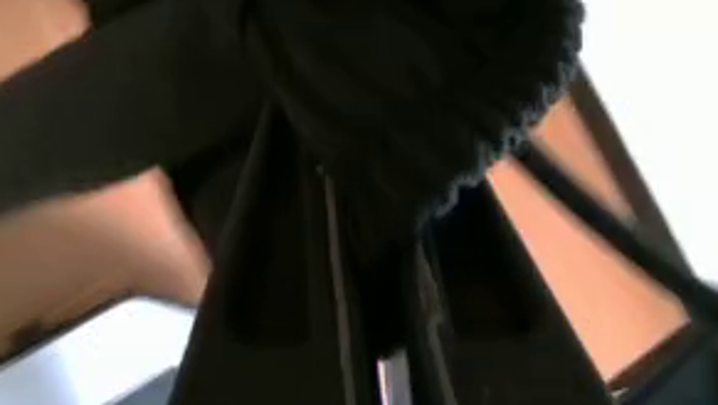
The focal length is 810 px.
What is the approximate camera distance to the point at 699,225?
5.150ft

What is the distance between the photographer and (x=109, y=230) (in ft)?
4.12

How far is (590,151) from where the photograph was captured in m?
1.66

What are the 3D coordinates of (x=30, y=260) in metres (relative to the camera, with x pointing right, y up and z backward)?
(-0.495, -0.088, -1.194)

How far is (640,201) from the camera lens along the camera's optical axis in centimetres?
165.5

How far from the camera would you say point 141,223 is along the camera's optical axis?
128.3 centimetres

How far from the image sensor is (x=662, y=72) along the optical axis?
145.0 centimetres

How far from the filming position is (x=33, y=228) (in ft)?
3.92

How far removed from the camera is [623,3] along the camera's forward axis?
1438 millimetres

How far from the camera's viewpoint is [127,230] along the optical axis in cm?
127.1
